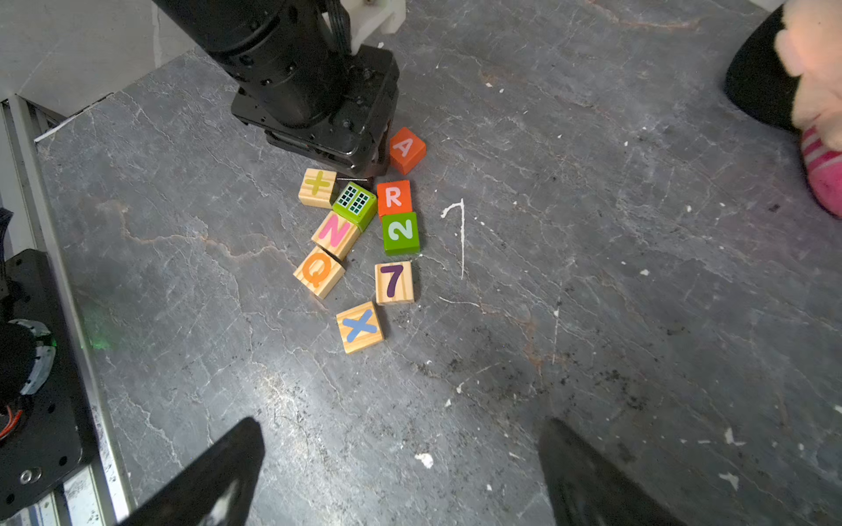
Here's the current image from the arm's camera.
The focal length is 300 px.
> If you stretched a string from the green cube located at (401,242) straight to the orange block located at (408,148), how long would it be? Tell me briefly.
Straight line: 8.5cm.
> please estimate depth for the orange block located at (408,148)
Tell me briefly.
The depth is 26.7cm.
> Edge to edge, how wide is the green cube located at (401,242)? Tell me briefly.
Around 2.9cm, I'd say.
